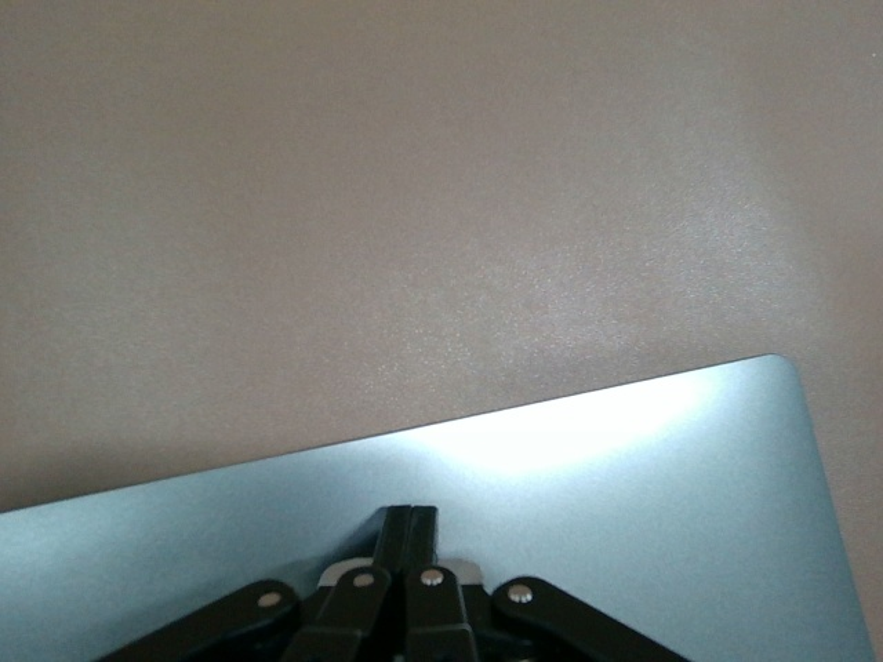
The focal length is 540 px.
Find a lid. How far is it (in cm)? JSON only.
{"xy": [633, 469], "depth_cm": 18.2}
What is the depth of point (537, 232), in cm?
19.1
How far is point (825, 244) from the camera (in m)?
0.209
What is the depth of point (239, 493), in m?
0.161
